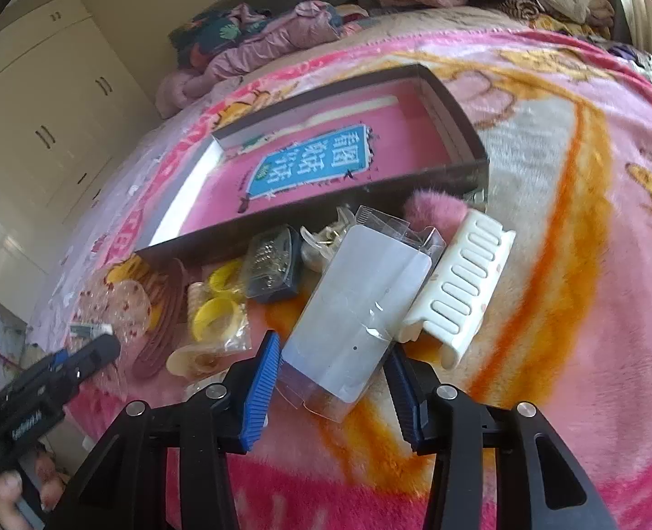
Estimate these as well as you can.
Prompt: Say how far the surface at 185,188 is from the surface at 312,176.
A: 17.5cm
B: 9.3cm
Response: A

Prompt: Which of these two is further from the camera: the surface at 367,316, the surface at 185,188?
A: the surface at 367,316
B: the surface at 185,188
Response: B

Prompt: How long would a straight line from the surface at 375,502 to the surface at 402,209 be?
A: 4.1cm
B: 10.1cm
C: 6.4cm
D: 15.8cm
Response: D

